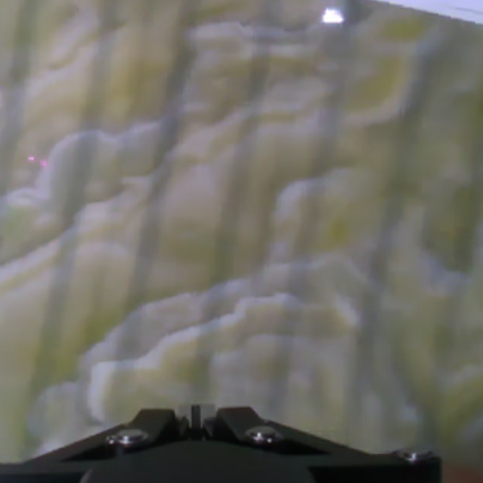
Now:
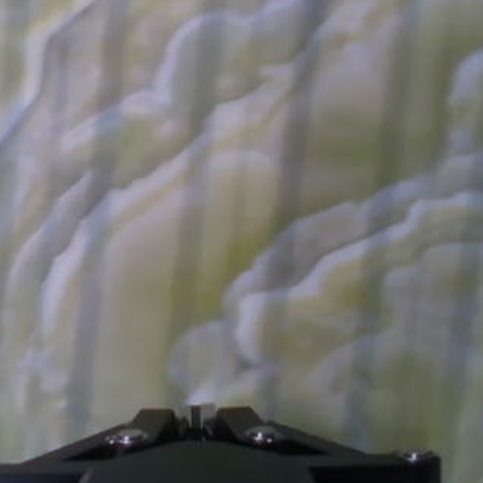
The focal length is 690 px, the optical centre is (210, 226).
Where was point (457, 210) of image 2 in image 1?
[276, 308]
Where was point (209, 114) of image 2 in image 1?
[79, 211]
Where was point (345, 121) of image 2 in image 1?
[189, 227]
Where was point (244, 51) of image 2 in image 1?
[111, 163]
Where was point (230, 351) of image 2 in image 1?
[81, 409]
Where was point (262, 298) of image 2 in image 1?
[111, 366]
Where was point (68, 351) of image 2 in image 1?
out of view
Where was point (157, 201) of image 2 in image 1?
[30, 279]
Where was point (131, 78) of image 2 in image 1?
[17, 177]
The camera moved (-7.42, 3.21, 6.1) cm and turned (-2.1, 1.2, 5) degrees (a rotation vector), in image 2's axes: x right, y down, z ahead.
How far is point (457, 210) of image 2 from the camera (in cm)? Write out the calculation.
In image 1: (276, 308)
Lens distortion: small
Corrected for the turn = (276, 308) rotated by (2.1, -1.2, -5) degrees = (267, 277)
Parallax in x = 267 - 457 = -190 px
Pixels from centre = 267 - 210 = 57 px
Depth = (focal length × move right - pixels from centre × move ahead) / parallax = (690 × (-7.42) - 57 × 6.1) / (-190) = (-5119.8 - 347.7) / (-190) = -5467.5 / (-190) = 28.8 cm
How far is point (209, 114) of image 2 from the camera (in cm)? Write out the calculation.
In image 1: (79, 211)
Lens distortion: small
Corrected for the turn = (79, 211) rotated by (2.1, -1.2, -5) degrees = (62, 198)
Parallax in x = 62 - 209 = -147 px
Pixels from centre = 62 - 210 = -148 px
Depth = (focal length × move right - pixels from centre × move ahead) / parallax = (690 × (-7.42) - (-148) × 6.1) / (-147) = (-5119.8 - (-902.8)) / (-147) = -4217 / (-147) = 28.7 cm
